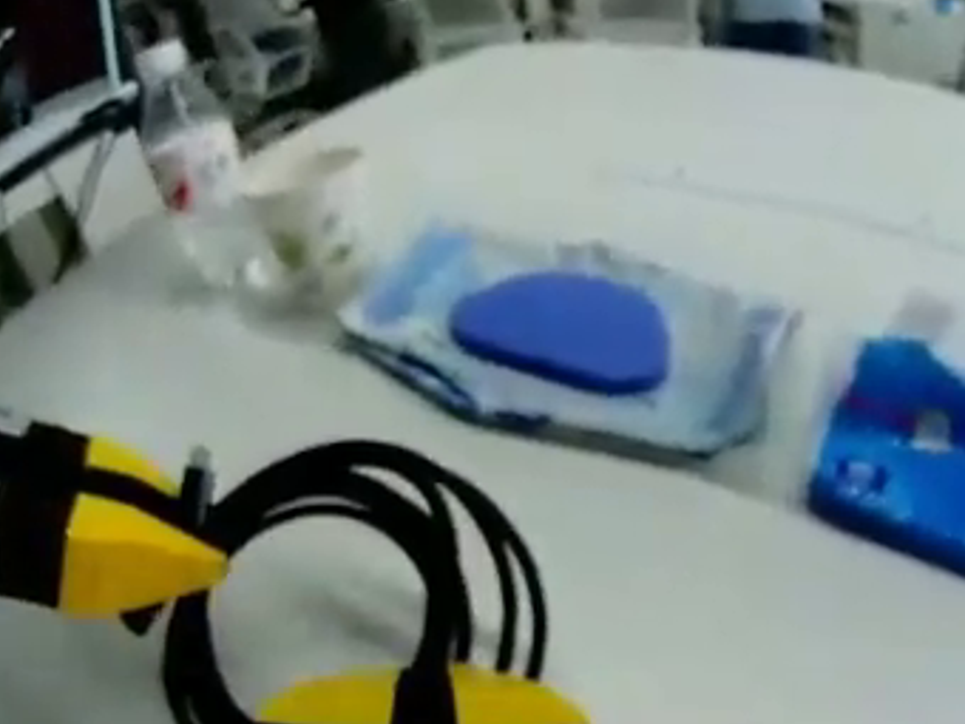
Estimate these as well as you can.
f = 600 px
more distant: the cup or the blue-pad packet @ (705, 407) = cup
